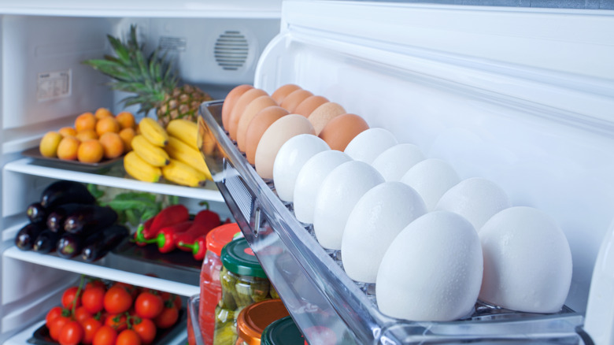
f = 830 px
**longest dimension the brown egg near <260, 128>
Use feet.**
0.2 feet

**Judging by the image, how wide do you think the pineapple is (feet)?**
0.4 feet

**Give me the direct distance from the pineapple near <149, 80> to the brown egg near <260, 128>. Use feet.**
2.6 feet

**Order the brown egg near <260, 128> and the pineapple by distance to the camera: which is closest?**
The brown egg

